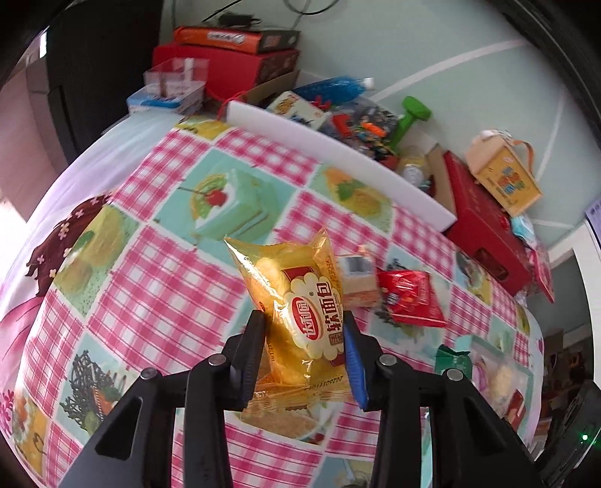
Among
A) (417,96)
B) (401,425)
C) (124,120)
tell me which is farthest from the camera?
(417,96)

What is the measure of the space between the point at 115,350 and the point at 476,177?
2.244 feet

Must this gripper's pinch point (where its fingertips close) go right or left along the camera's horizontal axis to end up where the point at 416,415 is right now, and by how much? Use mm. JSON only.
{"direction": "right", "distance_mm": 33}

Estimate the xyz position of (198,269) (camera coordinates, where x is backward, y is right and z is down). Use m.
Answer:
(-0.192, -0.090, 0.010)

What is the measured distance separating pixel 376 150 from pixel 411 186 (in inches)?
6.18

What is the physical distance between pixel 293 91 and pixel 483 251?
1.840ft

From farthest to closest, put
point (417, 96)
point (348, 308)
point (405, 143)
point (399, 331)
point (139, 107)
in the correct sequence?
point (405, 143) > point (417, 96) > point (139, 107) > point (399, 331) > point (348, 308)

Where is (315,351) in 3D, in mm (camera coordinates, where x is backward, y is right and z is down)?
(-91, 7, 39)

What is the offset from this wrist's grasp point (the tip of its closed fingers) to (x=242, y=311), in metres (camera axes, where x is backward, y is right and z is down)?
(-0.059, -0.048, 0.010)

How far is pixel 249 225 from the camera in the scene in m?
0.221

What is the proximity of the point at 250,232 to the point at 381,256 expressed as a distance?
146 millimetres

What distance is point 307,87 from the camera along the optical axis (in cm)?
42.6

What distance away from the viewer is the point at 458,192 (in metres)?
0.368

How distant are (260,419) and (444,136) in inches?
25.93

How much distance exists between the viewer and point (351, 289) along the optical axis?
0.632 ft

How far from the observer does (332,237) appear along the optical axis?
24.1 cm

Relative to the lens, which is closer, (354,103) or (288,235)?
(288,235)

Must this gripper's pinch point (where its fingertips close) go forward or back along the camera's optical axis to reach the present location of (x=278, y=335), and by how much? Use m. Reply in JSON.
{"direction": "back", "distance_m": 0.031}

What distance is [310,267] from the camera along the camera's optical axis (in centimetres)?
11.0

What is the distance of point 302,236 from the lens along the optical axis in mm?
233

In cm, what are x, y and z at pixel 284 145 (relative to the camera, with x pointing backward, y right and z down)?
(-27.8, -2.0, -14.9)

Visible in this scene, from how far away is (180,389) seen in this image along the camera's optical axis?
0.210 feet

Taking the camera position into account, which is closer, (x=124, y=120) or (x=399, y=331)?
(x=399, y=331)

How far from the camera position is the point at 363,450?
15.6cm

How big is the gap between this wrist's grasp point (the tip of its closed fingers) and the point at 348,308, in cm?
8.7

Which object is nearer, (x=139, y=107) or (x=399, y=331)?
(x=399, y=331)

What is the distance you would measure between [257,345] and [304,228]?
0.163 meters
